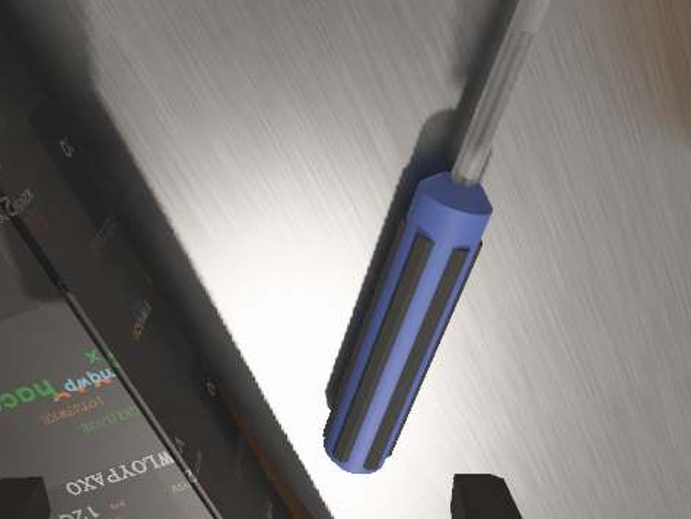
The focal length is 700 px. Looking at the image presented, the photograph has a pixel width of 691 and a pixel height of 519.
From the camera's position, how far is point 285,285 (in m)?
0.145

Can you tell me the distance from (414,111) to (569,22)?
1.21 inches

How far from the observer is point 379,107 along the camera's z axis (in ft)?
0.421

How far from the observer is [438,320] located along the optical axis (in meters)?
0.132

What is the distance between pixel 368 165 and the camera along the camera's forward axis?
133mm

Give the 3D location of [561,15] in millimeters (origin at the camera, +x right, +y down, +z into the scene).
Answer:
(38, -42, 122)

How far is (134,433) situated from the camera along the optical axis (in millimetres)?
124

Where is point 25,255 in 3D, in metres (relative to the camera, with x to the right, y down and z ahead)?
(-0.049, -0.001, 0.107)

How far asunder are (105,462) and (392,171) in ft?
0.247

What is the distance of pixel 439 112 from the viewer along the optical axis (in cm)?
12.9

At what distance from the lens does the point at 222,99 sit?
0.415 ft

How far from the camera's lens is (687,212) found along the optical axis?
0.141 metres

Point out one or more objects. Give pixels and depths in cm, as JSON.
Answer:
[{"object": "screwdriver", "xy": [427, 267], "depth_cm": 12.7}]
